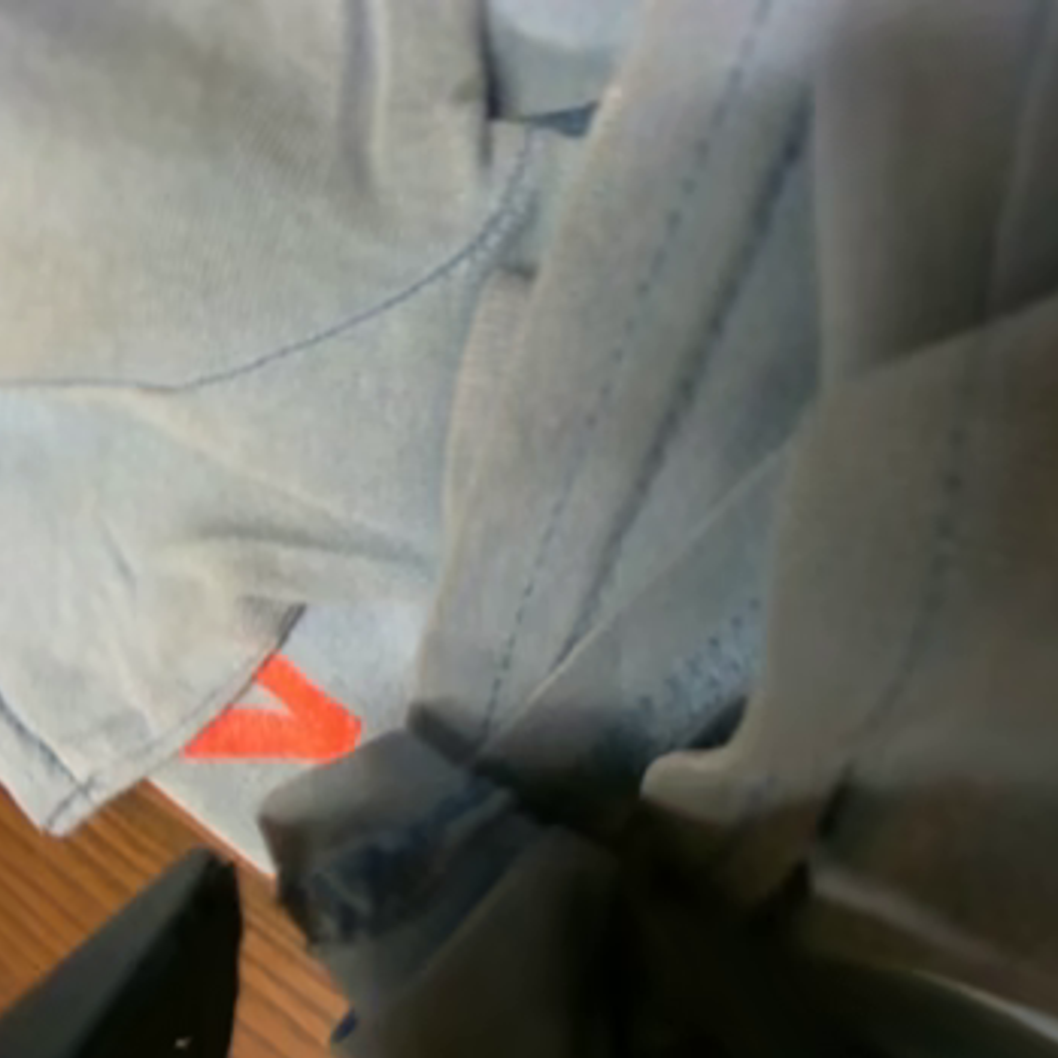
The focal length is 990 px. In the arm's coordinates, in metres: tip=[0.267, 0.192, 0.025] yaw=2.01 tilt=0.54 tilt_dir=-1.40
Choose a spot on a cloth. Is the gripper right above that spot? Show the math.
Cloth: pixel (883, 777)
Where the gripper would land: (416, 902)
Gap right in the picture: about 0.038 m
Gap up in the picture: about 0.022 m
Picture right, in the arm's axes = (cos(yaw), sin(yaw)) = (cos(2.01), sin(2.01)) = (-0.425, 0.905)
Picture up, in the arm's axes = (-sin(yaw), cos(yaw)) = (-0.905, -0.425)
Move = gap right * picture right + gap up * picture up = 0.038 * (-0.425, 0.905) + 0.022 * (-0.905, -0.425) = (-0.036, 0.025) m
New position = tip + move = (0.267, 0.192) + (-0.036, 0.025) = (0.231, 0.217) m
Distance to move = sqrt((-0.036)^2 + 0.025^2) = 0.044 m
Lined up (within 0.02 m)? 0.044 >= 0.02, so no
